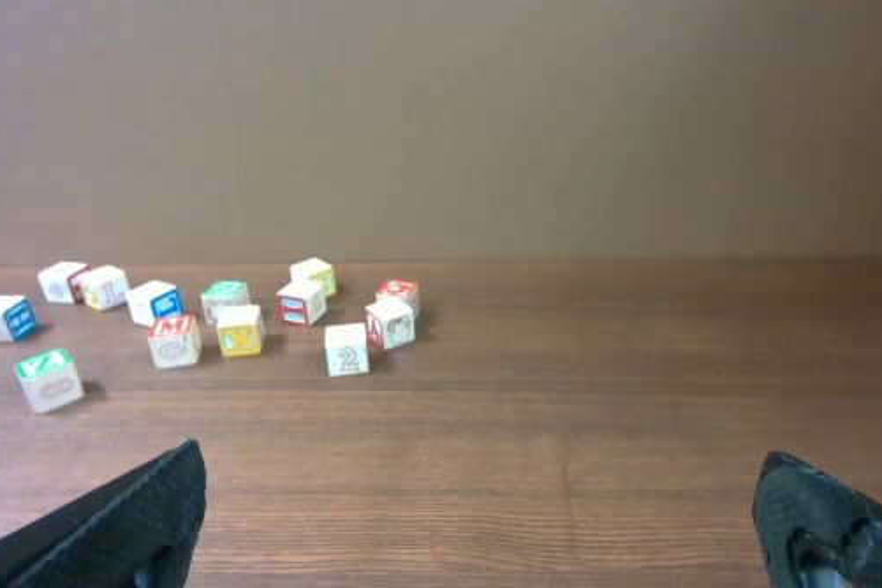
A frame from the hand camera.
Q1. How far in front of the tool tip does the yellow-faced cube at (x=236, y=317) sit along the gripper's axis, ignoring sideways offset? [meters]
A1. 0.330 m

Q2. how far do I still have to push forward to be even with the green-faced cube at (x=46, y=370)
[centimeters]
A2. 25.5 cm

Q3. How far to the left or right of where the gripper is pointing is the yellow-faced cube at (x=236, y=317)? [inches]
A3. 7.9 in left

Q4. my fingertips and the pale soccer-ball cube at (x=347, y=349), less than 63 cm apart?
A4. Yes

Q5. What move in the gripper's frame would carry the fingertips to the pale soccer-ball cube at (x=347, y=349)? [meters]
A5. 0.102 m left, 0.163 m down, 0.295 m forward

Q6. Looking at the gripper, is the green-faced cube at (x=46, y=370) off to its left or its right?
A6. Left

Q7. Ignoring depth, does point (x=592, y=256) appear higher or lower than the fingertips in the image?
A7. Higher

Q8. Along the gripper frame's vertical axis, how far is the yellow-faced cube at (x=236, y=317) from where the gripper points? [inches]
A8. 6.1 in down

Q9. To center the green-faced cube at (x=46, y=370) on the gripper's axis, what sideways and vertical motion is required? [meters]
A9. 0.304 m left, 0.157 m down

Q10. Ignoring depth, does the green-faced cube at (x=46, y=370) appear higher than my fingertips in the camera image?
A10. Yes

